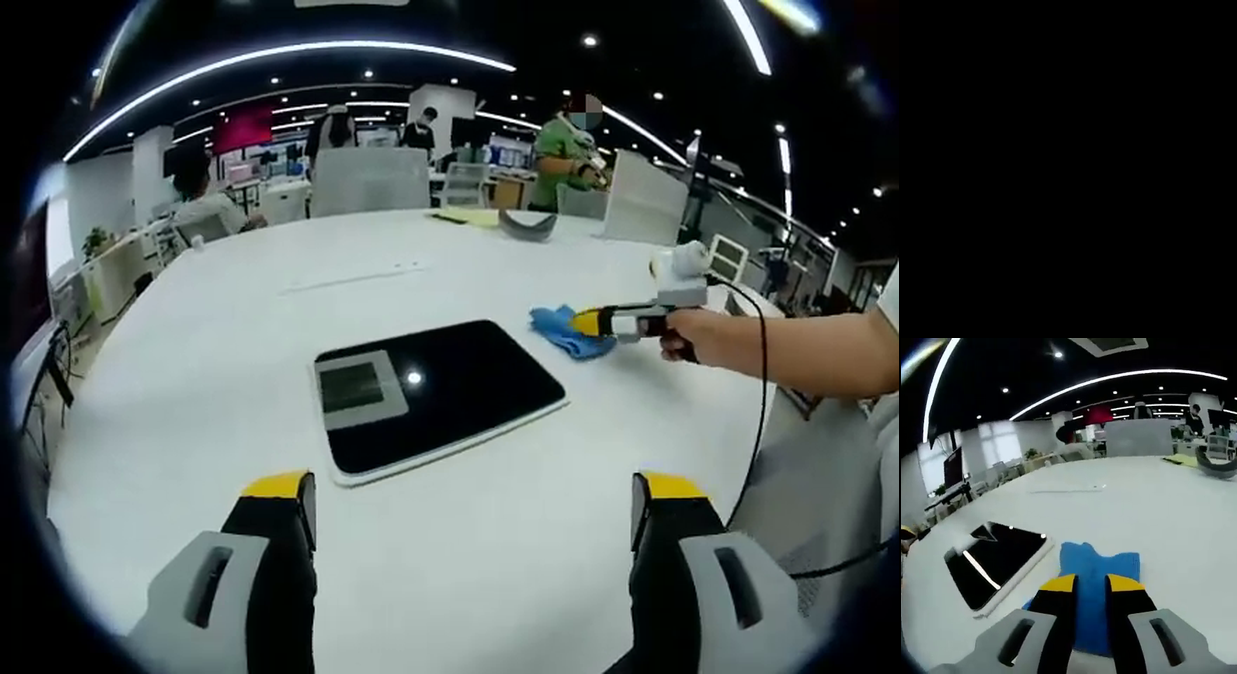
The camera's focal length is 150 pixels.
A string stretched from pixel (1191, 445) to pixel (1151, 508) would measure 240 cm.
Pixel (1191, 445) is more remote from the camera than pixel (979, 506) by 101 cm.
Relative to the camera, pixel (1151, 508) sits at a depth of 23 cm.
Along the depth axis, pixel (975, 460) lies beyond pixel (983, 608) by 355 cm.
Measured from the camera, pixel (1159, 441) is 72 cm away.
